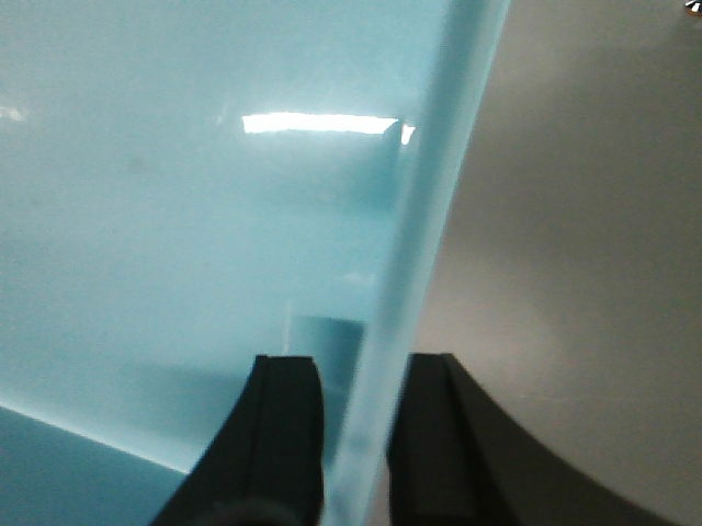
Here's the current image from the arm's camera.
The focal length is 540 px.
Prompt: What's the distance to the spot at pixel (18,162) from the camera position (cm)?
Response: approximately 19.1 cm

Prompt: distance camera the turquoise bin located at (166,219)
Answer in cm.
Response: approximately 18.7 cm

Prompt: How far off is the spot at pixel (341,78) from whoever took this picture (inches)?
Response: approximately 7.1 in

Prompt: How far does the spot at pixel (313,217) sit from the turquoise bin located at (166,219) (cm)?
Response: approximately 5.1 cm

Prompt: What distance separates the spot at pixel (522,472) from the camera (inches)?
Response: approximately 2.8 in

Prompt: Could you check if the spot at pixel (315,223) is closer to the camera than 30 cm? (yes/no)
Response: yes

